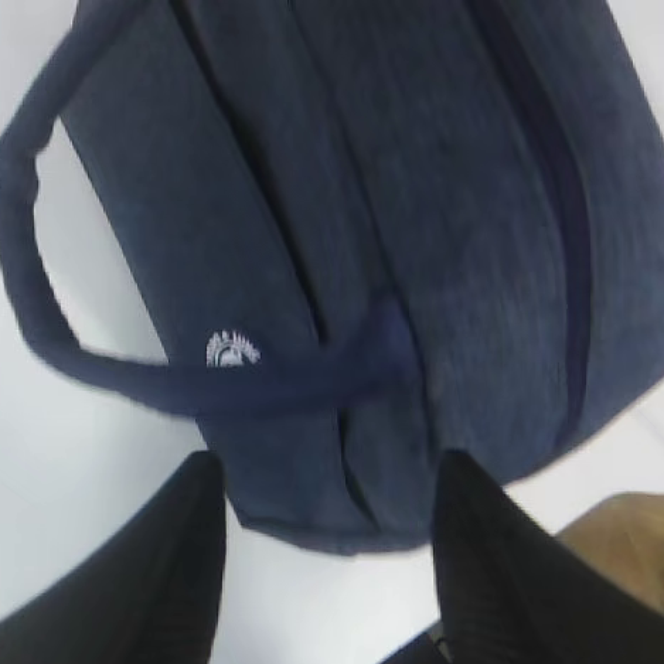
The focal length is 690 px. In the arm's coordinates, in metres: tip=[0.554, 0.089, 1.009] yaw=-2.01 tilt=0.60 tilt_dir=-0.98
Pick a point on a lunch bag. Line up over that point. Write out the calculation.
Lunch bag: at (398, 215)
Spot straight below the gripper: (171, 445)
Offset right in the image ≈ 0.031 m
Offset up in the image ≈ 0.064 m
Image right, in the arm's axes = (cos(yaw), sin(yaw)) = (cos(-2.01), sin(-2.01)) = (-0.425, -0.905)
Image up, in the arm's axes = (-sin(yaw), cos(yaw)) = (0.905, -0.425)
Move = offset right * image right + offset up * image up = 0.031 * (-0.425, -0.905) + 0.064 * (0.905, -0.425) = (0.045, -0.055) m
Target = tip + move = (0.554, 0.089) + (0.045, -0.055) = (0.599, 0.034) m
Distance to move = sqrt(0.045^2 + (-0.055)^2) = 0.071 m
Lined up before moving (within 0.02 m)? 0.071 >= 0.02, so no
